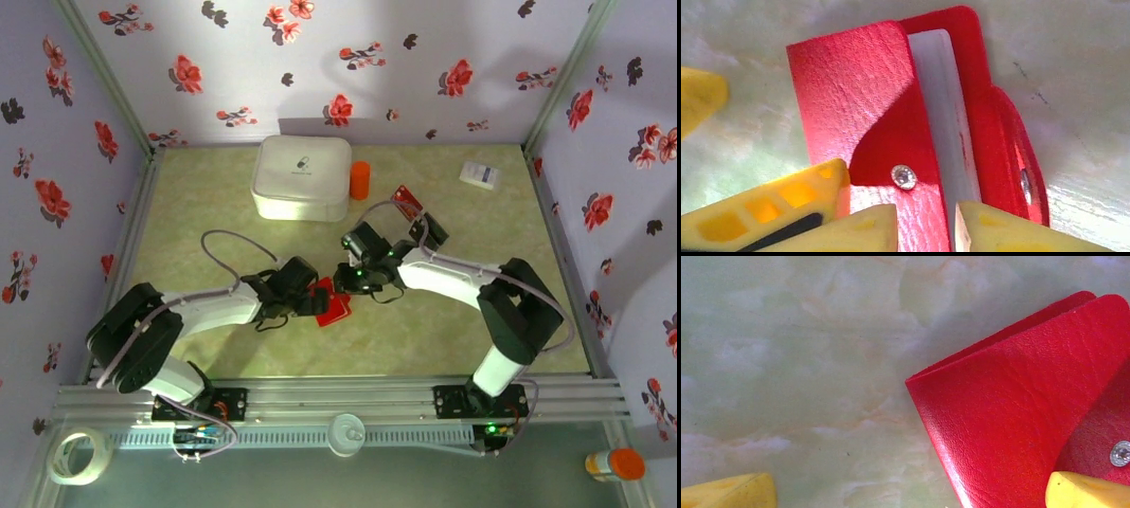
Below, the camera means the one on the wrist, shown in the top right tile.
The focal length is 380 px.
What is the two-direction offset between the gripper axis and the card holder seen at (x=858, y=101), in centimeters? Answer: left: 2.3 cm, up: 0.6 cm
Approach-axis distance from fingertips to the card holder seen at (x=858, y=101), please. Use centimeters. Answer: 4.9 cm
